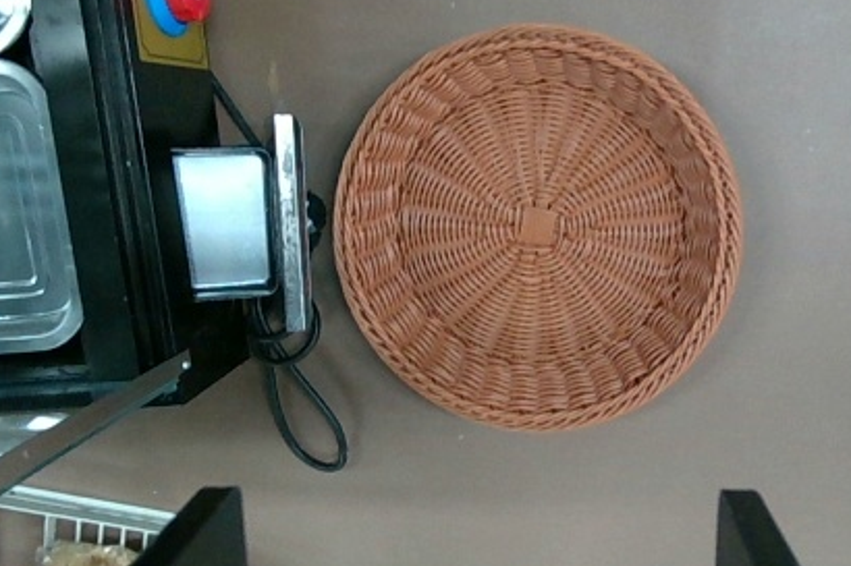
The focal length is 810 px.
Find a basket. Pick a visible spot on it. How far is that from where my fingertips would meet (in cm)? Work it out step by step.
Where the fingertips would meet: at (487, 500), depth ≈ 16.3 cm
Basket: at (538, 195), depth ≈ 60.7 cm
Ahead = object depth - fingertip depth = 60.7 - 16.3 = 44.4 cm
Right of the fingertips ≈ 0.6 cm
Down from the fingertips ≈ -8.8 cm
Distance = √(ahead² + right² + down²) = √(44.4² + 0.6² + (-8.8)²) = 45.3 cm
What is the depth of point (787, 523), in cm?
65.8
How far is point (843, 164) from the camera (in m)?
0.610
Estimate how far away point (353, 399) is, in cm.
65.9
